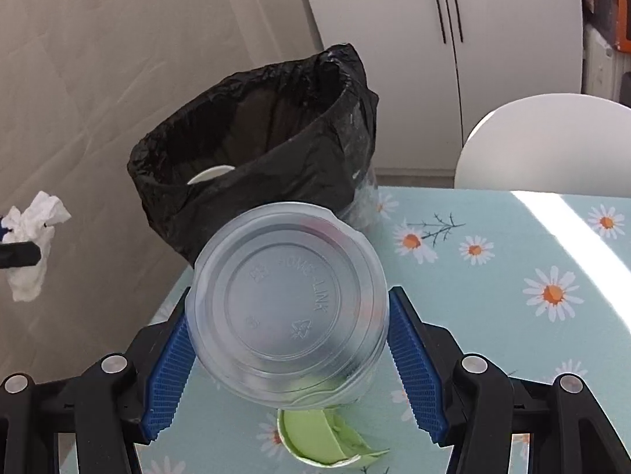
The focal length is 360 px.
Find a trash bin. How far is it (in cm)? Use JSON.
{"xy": [247, 116], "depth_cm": 46.5}
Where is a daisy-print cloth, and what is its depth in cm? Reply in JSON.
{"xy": [540, 284], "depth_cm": 28.5}
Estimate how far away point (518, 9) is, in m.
0.86
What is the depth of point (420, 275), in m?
0.35
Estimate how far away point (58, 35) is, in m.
0.46
